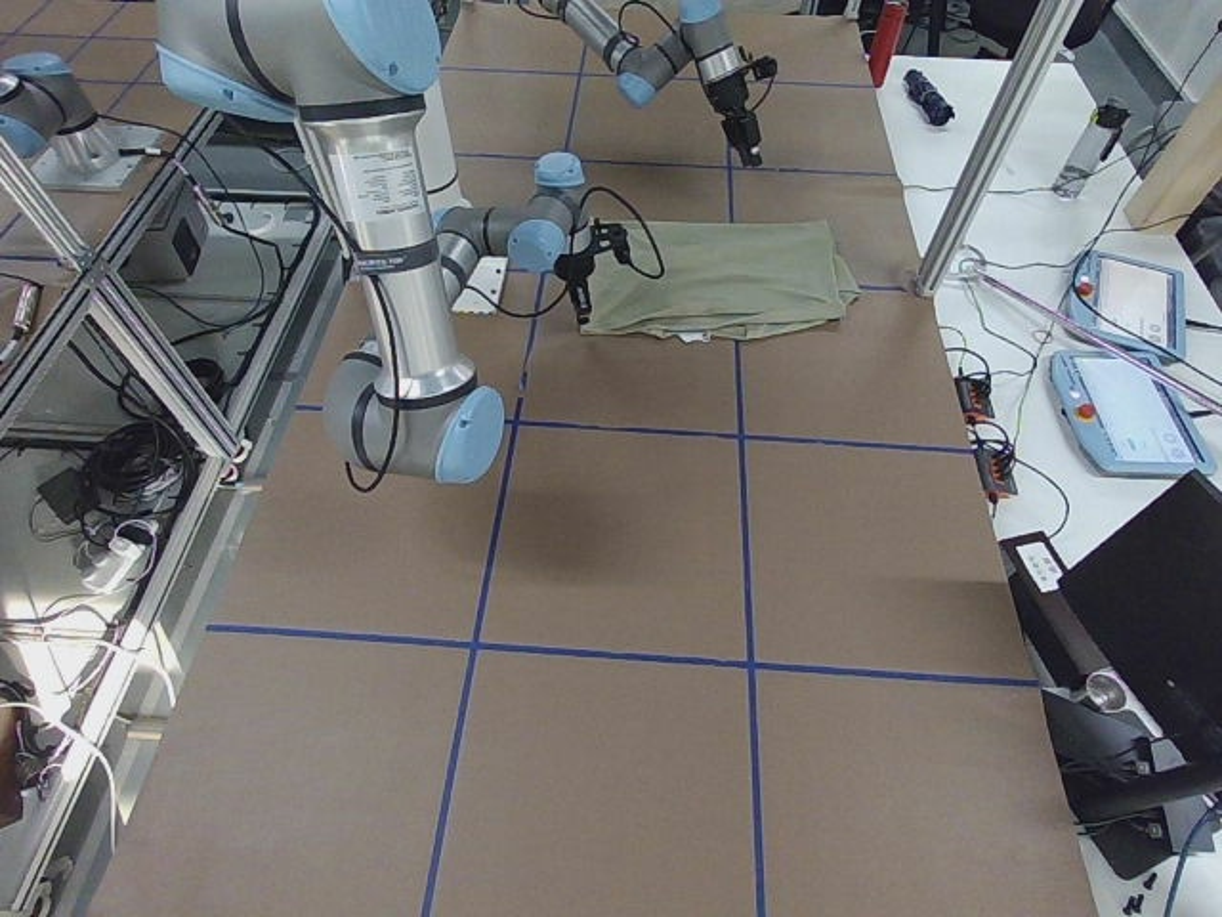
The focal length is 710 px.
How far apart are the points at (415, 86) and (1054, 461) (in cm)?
128.4
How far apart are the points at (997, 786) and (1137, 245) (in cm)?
143.0
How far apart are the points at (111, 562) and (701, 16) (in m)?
1.930
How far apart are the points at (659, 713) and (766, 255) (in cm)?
97.5
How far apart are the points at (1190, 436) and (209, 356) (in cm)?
259.6
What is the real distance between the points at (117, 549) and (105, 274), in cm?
72.7
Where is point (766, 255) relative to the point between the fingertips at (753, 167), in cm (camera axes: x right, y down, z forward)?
3.4, 17.5, 2.9
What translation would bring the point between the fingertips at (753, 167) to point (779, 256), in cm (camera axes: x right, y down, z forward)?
6.2, 18.0, 2.4
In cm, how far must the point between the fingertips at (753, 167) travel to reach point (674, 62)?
26.2
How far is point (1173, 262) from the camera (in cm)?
165.2
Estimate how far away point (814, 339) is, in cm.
137.1
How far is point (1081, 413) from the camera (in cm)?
134.7
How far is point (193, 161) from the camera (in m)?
1.825
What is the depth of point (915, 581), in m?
1.080
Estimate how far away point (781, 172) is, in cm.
168.4
